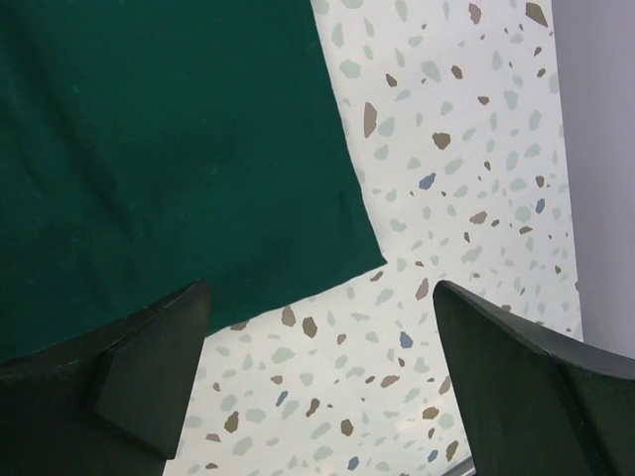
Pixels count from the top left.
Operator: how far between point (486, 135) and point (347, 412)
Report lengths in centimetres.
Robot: 29.5
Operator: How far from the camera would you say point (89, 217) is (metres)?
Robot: 0.260
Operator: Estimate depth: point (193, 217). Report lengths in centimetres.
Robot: 28.4
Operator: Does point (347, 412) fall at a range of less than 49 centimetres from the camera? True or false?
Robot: true
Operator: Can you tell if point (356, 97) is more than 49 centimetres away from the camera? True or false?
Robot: false
